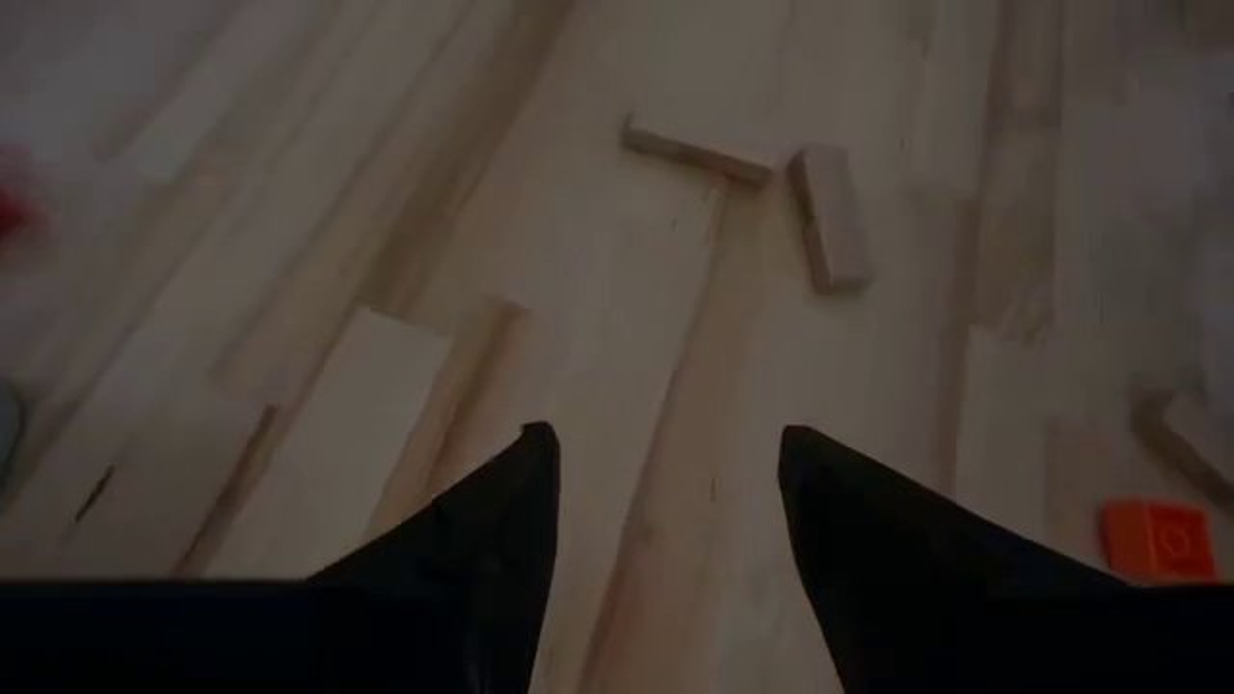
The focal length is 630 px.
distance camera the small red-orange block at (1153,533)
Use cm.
The small red-orange block at (1153,533) sits about 27.0 centimeters away.
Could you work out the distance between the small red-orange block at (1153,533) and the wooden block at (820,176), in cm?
It's about 21.8 centimeters.
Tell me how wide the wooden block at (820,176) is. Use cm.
Something like 2.9 centimeters.
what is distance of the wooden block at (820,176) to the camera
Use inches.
Looks like 12.3 inches.
